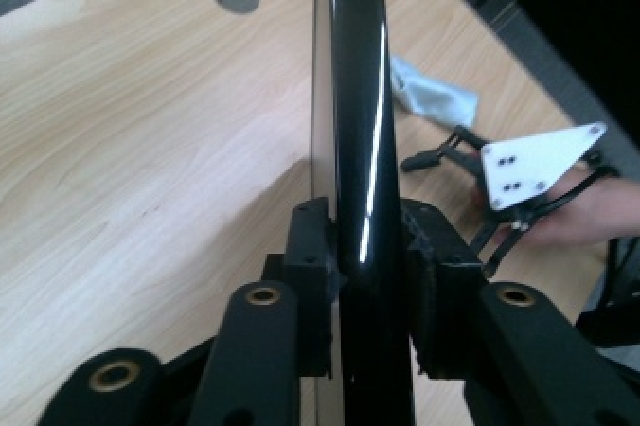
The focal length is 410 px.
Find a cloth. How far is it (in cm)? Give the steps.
Position in the image: (434, 99)
Edge pixels: (420, 114), (436, 80)
Span in pixels = sqrt((436 - 420)^2 + (114 - 80)^2) = 38 px
Real span: about 3.9 cm
Distance = focal length * real span / span in pixels = 410 * 3.9 / 38 = 42.1 cm
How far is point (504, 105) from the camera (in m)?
0.51
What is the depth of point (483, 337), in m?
0.07
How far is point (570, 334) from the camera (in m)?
0.07
